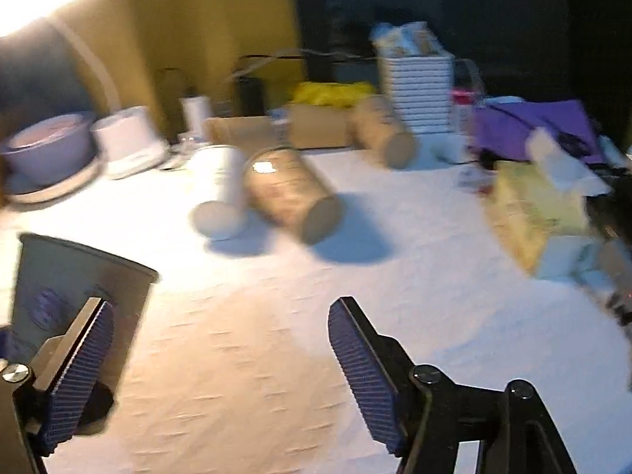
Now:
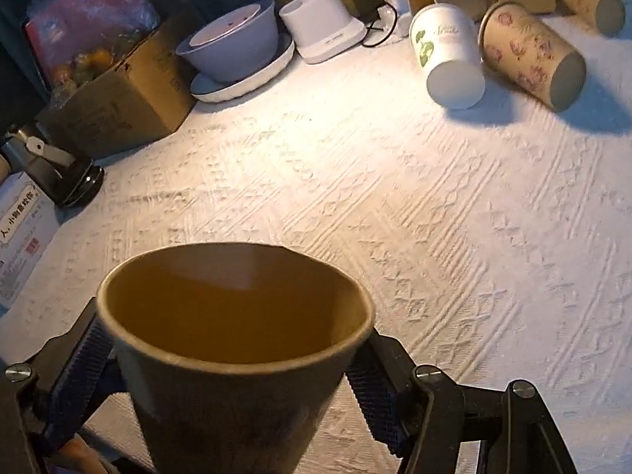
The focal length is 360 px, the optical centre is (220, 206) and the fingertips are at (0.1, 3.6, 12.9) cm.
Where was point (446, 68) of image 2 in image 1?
[207, 206]
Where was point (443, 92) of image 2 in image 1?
[202, 225]
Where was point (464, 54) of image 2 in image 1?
[226, 194]
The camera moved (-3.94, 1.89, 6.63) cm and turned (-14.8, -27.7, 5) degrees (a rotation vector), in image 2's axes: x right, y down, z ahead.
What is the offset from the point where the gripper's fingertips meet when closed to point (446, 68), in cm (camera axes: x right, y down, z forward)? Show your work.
In image 1: (207, 206)
Lens distortion: too large to triangulate
Depth by eye ≈ 22.4 cm
Right of the camera ≈ 17.5 cm
Down from the camera ≈ -10.7 cm
From the fingertips = (right, down, depth) − fingertips = (17.5, -10.7, 22.4) − (0.1, 3.6, 12.9) = (17.4, -14.3, 9.5) cm
Between the fingers? no
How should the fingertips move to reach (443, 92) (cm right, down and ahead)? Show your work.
In image 1: (202, 225)
Lens distortion: too large to triangulate
Depth by eye ≈ 24.0 cm
Right of the camera ≈ 18.1 cm
Down from the camera ≈ -9.3 cm
From the fingertips = (right, down, depth) − fingertips = (18.1, -9.3, 24.0) − (0.1, 3.6, 12.9) = (18.0, -12.9, 11.1) cm
Between the fingers? no
